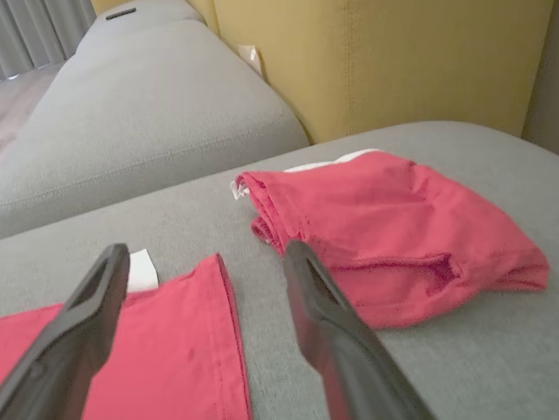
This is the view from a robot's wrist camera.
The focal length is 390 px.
In camera coordinates, the surface at (x=547, y=378) has a depth of 21.9 centimetres.
Along the camera's viewing axis, the surface at (x=369, y=205) is 29.0 centimetres out.
The depth at the surface at (x=22, y=88) is 263.7 centimetres.
Between the surface at (x=270, y=381) and the surface at (x=238, y=293), the one closer to the camera is the surface at (x=270, y=381).
